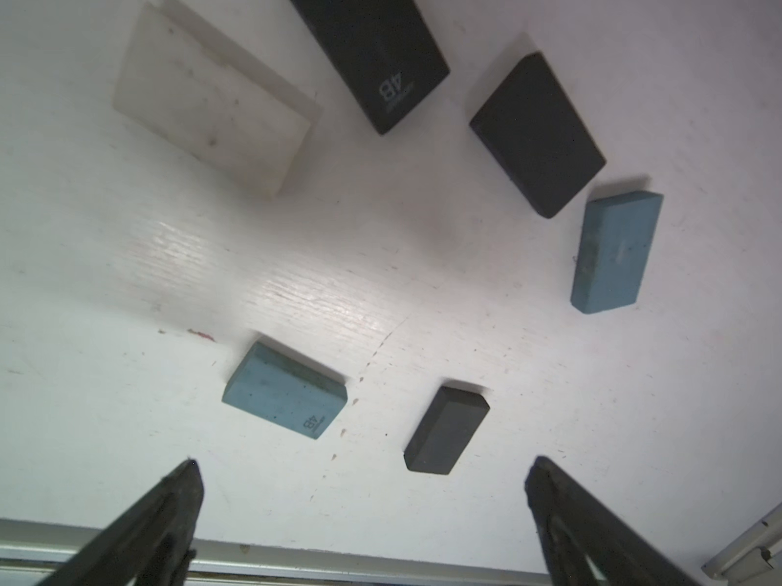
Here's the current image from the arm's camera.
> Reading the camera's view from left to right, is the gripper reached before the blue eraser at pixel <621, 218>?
Yes
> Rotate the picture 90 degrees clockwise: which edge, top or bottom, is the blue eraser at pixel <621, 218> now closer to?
Bottom
